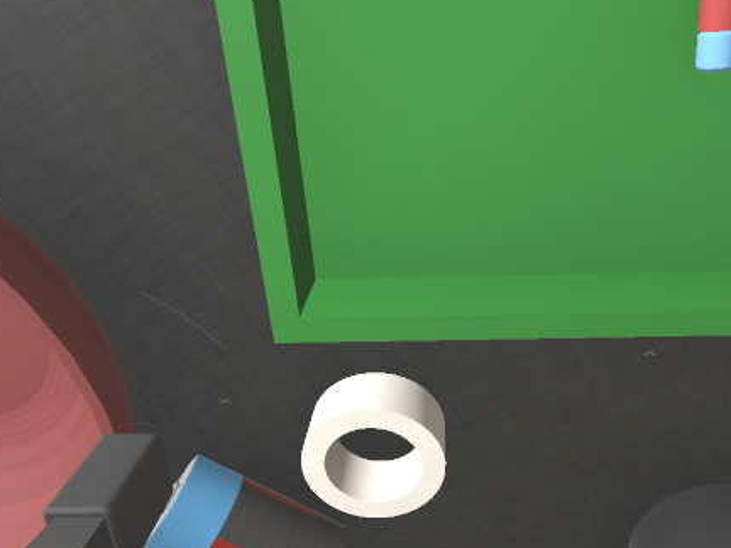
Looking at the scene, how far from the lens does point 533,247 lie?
171mm

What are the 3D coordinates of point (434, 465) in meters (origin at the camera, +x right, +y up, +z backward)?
(0.022, -0.063, -0.191)

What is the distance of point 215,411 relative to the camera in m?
0.21

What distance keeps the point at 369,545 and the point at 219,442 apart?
74mm

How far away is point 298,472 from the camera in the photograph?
224mm

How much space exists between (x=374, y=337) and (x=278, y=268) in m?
0.03

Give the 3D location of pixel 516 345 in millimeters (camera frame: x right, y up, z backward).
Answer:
(50, -24, -190)

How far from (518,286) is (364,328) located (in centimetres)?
4.6

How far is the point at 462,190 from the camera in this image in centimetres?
16.6

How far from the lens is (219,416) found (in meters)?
0.22

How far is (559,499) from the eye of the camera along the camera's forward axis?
0.713 ft

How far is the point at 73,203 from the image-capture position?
7.29 inches

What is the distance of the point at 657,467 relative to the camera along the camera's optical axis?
0.675 ft
